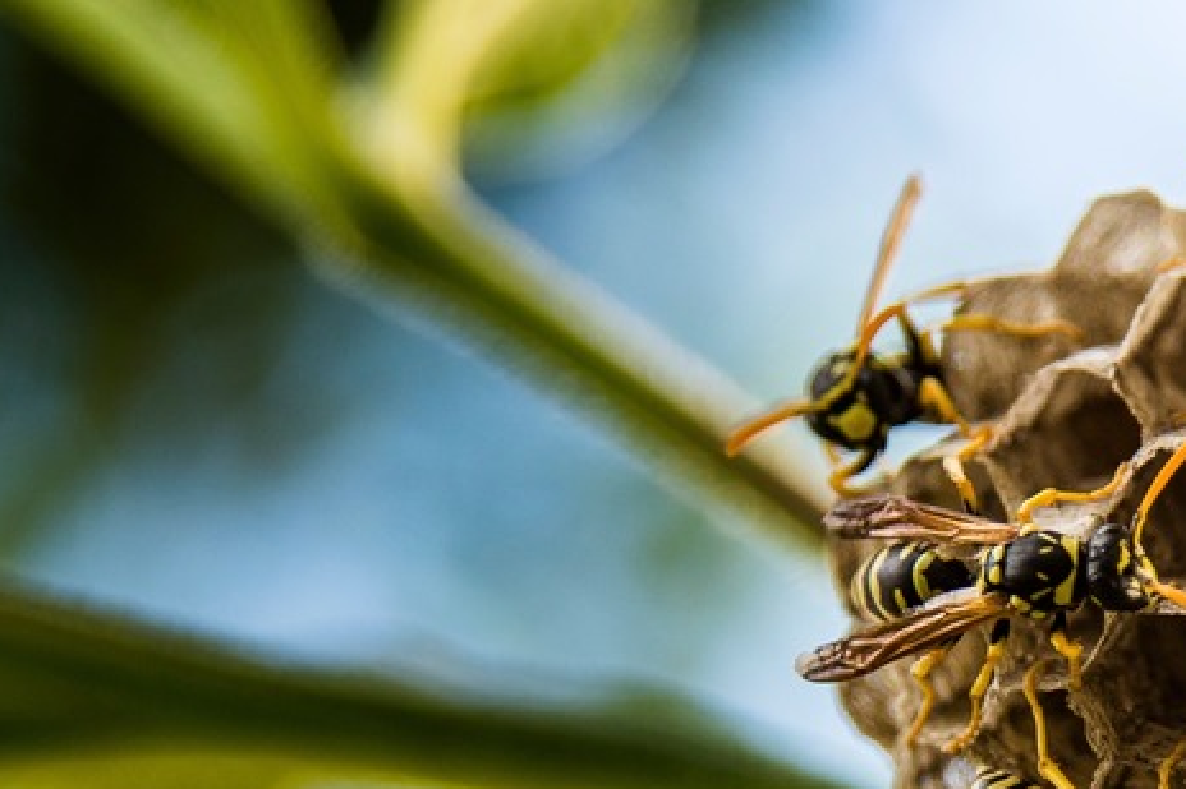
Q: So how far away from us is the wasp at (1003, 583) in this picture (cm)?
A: 13.2 centimetres from the camera.
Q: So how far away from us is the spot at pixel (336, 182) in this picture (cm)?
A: 17.0 centimetres from the camera.
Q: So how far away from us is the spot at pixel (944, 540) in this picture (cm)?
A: 13.6 centimetres from the camera.
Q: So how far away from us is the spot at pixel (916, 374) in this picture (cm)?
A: 14.4 centimetres from the camera.
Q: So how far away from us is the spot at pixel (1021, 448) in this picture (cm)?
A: 13.8 centimetres from the camera.
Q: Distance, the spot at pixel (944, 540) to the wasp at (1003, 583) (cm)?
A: 0.5 centimetres or so.
